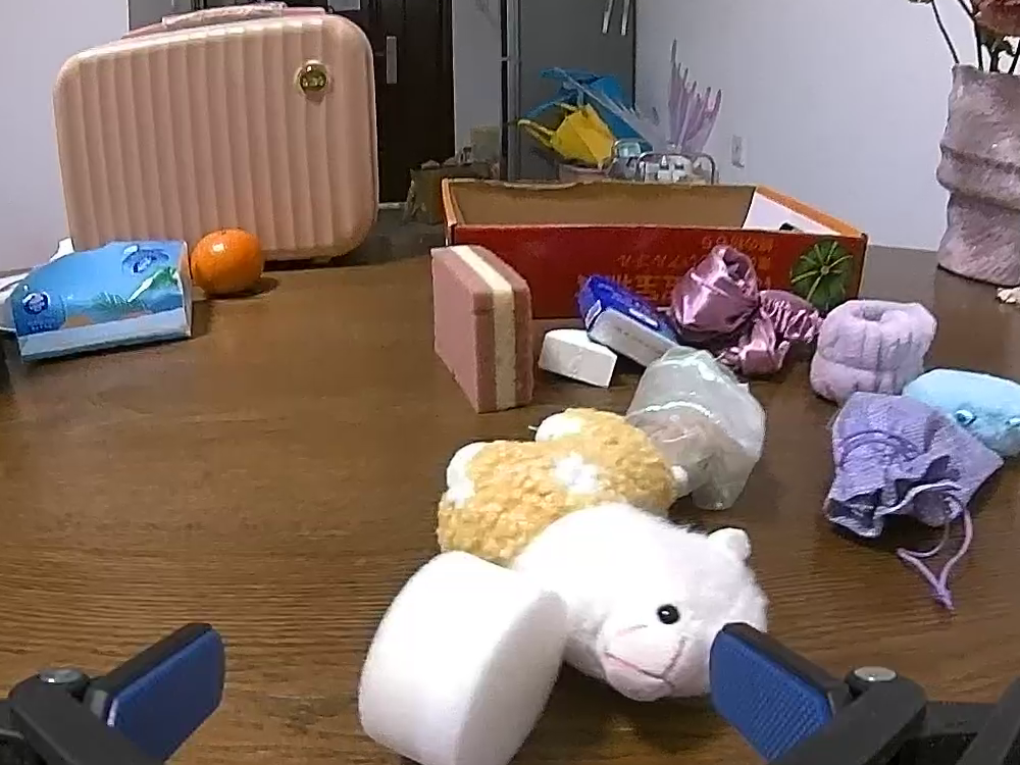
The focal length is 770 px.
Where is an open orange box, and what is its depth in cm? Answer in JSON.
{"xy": [653, 236], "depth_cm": 51.9}
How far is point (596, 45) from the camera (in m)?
2.882
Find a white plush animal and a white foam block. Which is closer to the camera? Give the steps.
White plush animal: pixel (638, 603), depth ~ 20.8 cm
White foam block: pixel (459, 674), depth ~ 17.5 cm
Depths: 17.5 < 20.8
Closer: white foam block
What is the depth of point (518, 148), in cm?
310.8
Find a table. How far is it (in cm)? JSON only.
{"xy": [168, 475], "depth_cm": 36.0}
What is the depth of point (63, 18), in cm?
226.5
